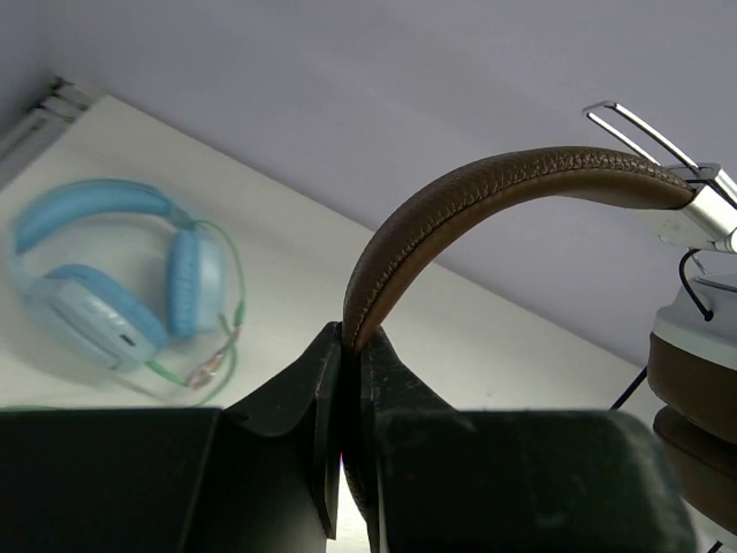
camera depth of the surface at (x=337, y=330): 13.4 cm
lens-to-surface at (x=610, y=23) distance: 43.9 cm
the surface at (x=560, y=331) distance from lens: 80.0 cm
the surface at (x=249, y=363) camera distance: 50.3 cm
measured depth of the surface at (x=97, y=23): 52.8 cm
